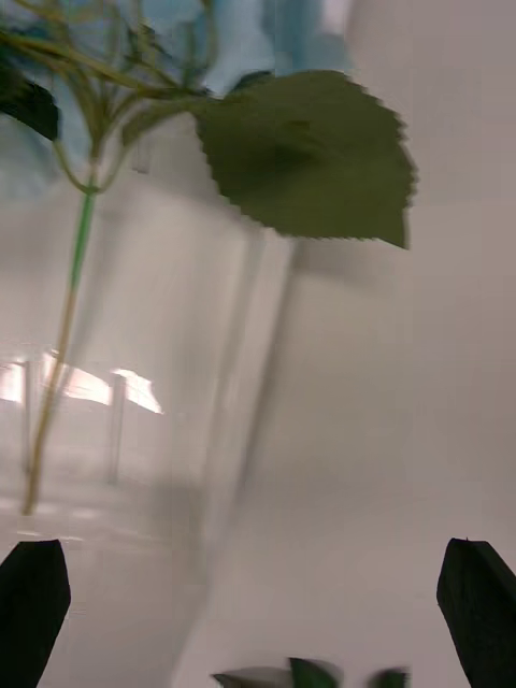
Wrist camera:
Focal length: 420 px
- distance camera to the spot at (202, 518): 27.6 cm.
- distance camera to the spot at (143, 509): 26.3 cm.
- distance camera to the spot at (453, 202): 20.8 cm.
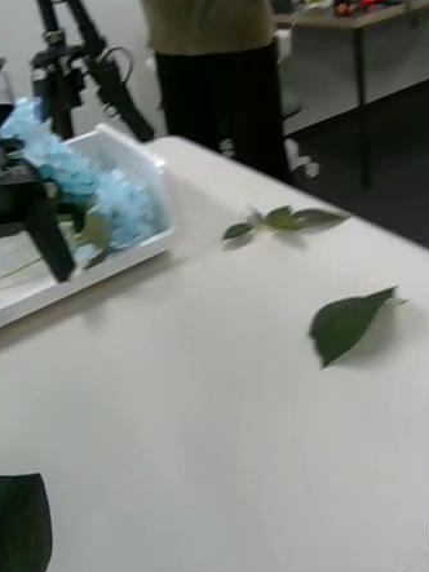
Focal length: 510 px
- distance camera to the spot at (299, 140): 266.1 cm.
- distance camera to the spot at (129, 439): 43.1 cm.
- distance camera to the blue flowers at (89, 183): 64.1 cm.
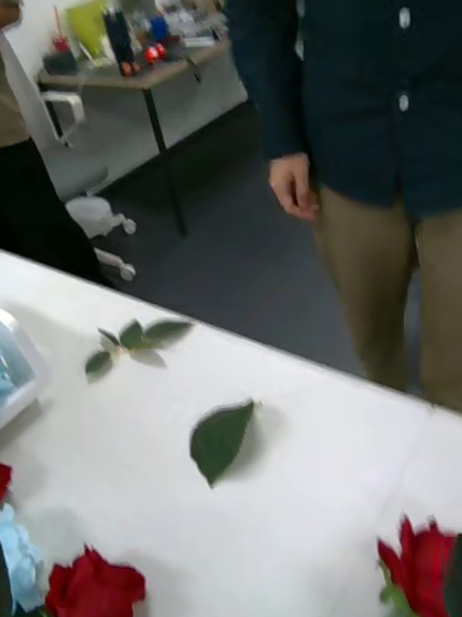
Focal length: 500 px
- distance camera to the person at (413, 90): 55.6 cm.
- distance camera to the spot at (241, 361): 63.5 cm.
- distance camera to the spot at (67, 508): 51.4 cm.
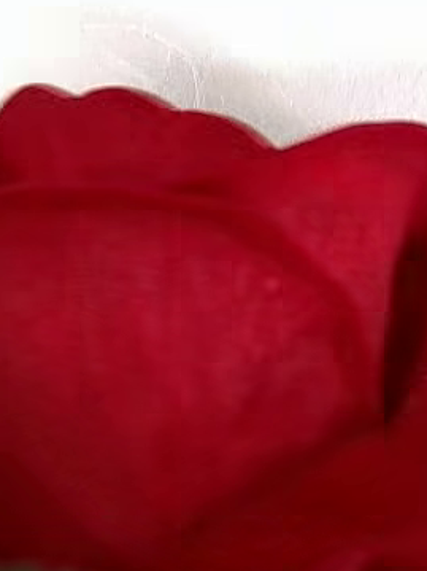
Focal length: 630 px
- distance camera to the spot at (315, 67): 11.7 cm.
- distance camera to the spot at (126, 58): 12.0 cm.
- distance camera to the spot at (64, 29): 12.1 cm.
